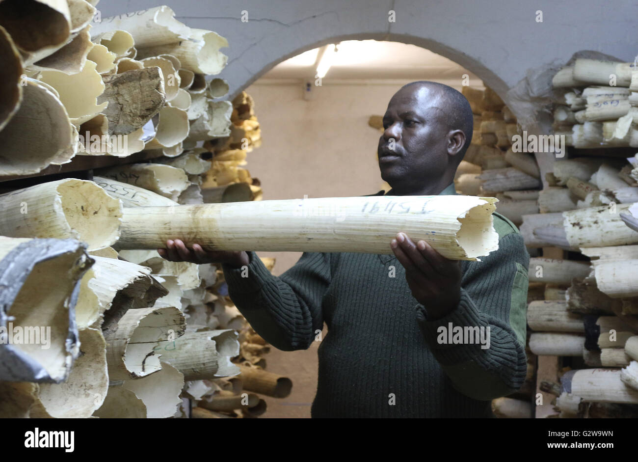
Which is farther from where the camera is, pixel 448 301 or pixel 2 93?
pixel 448 301

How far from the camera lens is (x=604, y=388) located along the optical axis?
3371 mm

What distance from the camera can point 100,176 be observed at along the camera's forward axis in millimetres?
2408

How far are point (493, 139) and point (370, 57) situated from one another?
226 centimetres

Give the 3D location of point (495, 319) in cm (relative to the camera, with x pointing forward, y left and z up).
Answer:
(190, -50, -25)

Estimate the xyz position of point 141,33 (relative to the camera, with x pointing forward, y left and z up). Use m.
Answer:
(2.54, 0.68, 0.75)

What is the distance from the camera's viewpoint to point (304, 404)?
5.85m

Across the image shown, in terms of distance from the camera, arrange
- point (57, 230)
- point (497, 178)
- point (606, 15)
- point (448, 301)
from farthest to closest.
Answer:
point (497, 178) > point (606, 15) > point (448, 301) > point (57, 230)

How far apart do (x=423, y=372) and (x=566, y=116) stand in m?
2.46

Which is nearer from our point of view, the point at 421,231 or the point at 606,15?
the point at 421,231

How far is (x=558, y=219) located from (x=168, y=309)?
11.0 feet

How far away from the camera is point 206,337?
2.58 metres

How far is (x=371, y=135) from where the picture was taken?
9453 mm

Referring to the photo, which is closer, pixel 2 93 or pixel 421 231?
pixel 2 93

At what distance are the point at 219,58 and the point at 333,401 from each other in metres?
1.73

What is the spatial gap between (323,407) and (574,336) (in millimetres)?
2453

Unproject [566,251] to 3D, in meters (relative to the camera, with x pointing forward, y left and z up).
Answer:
(4.35, -1.62, -0.13)

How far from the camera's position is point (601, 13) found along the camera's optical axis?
3953mm

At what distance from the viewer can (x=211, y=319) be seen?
4613 millimetres

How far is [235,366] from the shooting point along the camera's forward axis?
9.02ft

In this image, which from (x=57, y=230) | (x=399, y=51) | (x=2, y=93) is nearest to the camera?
(x=2, y=93)

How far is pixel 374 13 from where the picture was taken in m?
3.94

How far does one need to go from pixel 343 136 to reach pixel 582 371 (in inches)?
246
